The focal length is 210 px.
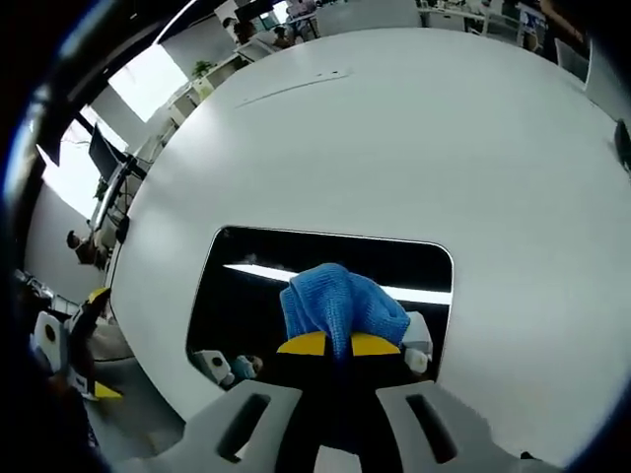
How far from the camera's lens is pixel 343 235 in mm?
159

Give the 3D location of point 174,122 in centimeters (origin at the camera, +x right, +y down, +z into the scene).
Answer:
(-328.1, -253.7, 301.9)

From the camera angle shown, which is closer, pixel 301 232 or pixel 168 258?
pixel 301 232

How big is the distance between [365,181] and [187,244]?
0.771 ft

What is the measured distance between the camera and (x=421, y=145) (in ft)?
0.577

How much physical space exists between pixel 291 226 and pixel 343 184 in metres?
0.061

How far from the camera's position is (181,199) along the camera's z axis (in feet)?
0.962

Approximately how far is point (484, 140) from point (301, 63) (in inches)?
21.13

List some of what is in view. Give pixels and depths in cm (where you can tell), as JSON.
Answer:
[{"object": "bunched blue cleaning cloth", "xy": [340, 301], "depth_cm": 10.0}, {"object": "dark rectangular mirror", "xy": [245, 286]}]

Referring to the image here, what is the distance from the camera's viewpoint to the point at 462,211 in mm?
137

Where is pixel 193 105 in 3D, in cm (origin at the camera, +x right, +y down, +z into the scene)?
(-288.6, -292.9, 311.0)

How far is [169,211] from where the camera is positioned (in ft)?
0.981

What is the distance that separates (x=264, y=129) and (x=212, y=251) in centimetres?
20.7

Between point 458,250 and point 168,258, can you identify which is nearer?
point 458,250

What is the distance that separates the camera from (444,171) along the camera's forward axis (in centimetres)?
15.6

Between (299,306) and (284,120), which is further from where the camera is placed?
(284,120)

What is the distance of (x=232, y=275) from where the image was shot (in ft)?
0.589

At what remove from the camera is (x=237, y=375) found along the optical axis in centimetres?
13.7
